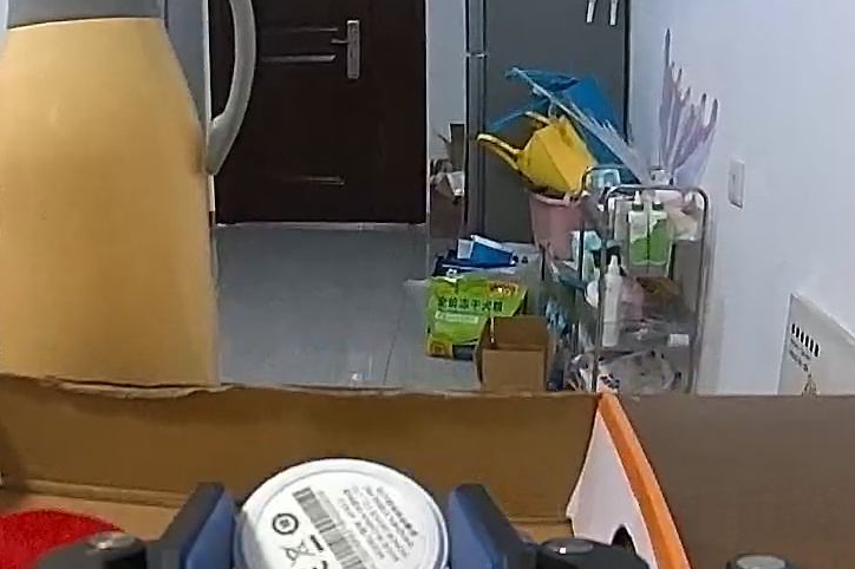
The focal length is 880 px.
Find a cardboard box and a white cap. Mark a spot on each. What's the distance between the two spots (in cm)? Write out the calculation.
Cardboard box: at (513, 354), depth ~ 214.9 cm
White cap: at (341, 551), depth ~ 13.7 cm
Difference in the image plane ~ 43.4 cm
Depth difference = 214.9 - 13.7 = 201.2 cm
Distance = sqrt(difference in the image plane**2 + depth difference**2) = sqrt(43.4**2 + 201.2**2) = 205.8 cm
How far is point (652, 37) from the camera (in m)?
2.458
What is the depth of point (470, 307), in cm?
274.1
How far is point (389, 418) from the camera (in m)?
0.414
